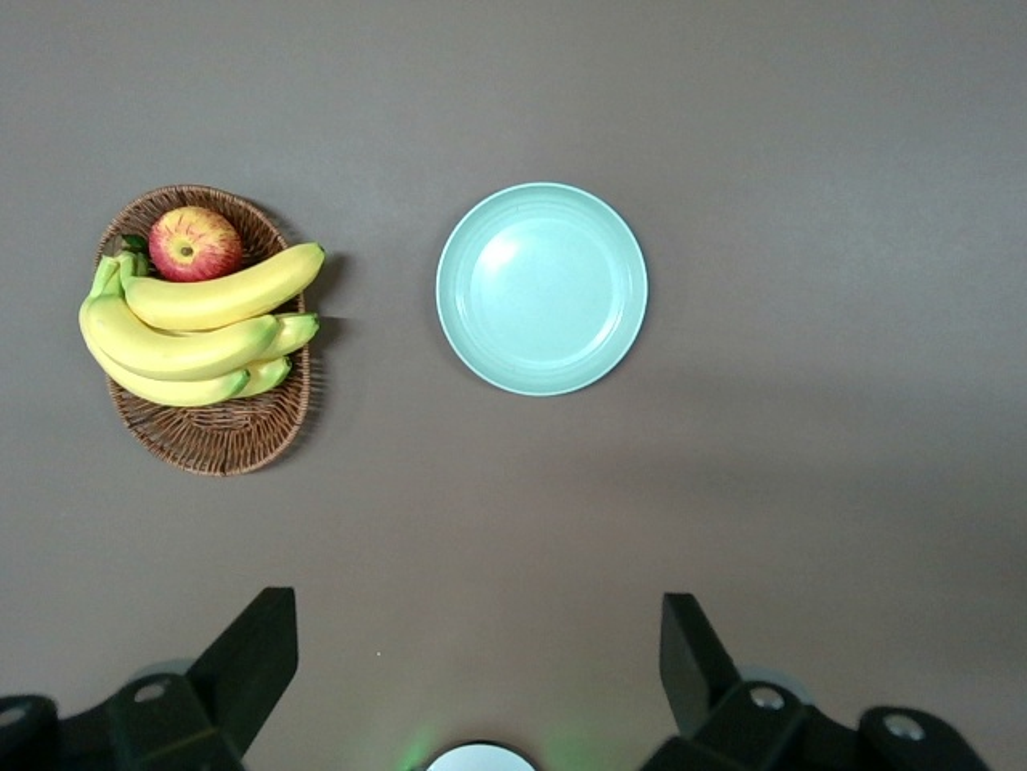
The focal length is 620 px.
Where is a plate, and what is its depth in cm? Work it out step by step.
Location: (539, 281)
Edges: (542, 183), (542, 395)
Span in pixels = 395 - 183 = 212 px
Actual span: about 19.8 cm
Distance from the camera = focal length * actual span / span in pixels = 620 * 19.8 / 212 = 57.9 cm
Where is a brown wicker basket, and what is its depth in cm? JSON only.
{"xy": [230, 437], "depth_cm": 63.2}
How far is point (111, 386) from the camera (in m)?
0.597
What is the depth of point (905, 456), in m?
0.628
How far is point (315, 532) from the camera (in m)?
0.664
